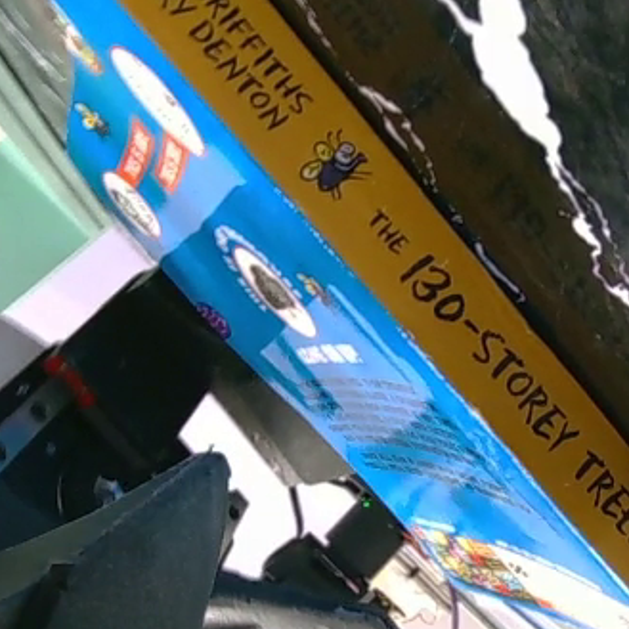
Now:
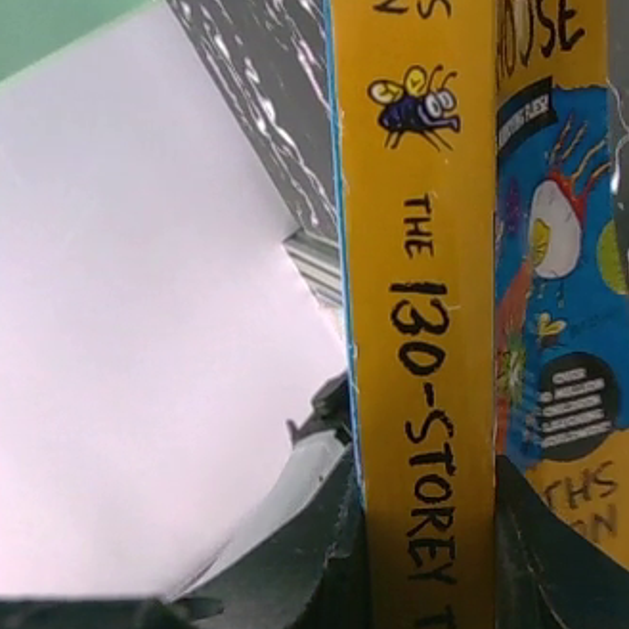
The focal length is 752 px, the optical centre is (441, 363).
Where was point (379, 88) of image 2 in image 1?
moved
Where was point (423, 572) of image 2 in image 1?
moved
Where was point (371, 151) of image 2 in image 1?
moved
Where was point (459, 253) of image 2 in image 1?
moved
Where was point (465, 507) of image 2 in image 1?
moved
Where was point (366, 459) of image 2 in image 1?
moved
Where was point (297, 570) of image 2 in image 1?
on the gripper
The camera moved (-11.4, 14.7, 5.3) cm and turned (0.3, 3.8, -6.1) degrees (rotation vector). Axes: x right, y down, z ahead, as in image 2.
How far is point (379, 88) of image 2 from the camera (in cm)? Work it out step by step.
Same point in image 1: it moved, so can't triangulate
Estimated depth ≈ 8.5 cm
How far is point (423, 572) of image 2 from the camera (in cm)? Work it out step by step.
Same point in image 1: it moved, so can't triangulate
Estimated depth ≈ 10.6 cm
